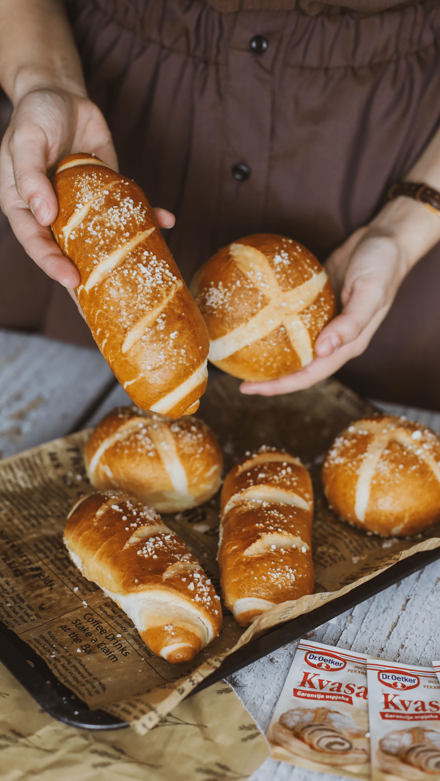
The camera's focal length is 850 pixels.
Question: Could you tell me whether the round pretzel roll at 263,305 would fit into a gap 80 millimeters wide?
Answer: no

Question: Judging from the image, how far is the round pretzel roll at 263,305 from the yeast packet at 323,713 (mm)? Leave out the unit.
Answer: 287

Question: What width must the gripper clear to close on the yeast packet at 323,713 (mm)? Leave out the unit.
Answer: 77

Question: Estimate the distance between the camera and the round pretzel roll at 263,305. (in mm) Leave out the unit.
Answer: 634

